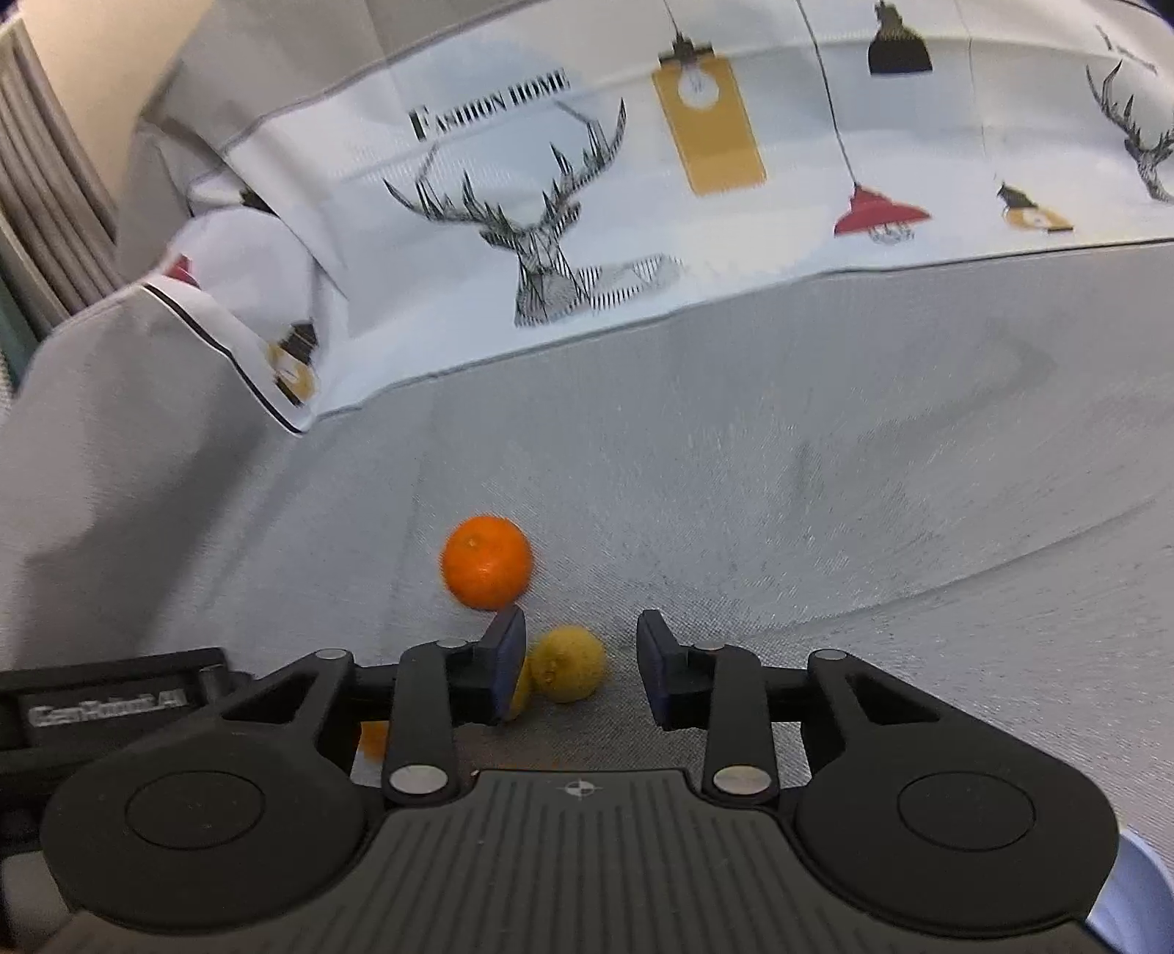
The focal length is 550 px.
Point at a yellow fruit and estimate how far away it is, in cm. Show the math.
Position in the image: (569, 660)
Edges: (540, 641), (596, 687)
Apparent span = sqrt((596 - 540)^2 + (687 - 641)^2) = 72 px
Physical span ≈ 2.5 cm
Distance from the camera = focal length * physical span / apparent span = 550 * 2.5 / 72 = 19.1 cm
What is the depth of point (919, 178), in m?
0.313
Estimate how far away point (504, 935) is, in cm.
3.5
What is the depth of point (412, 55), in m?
0.316
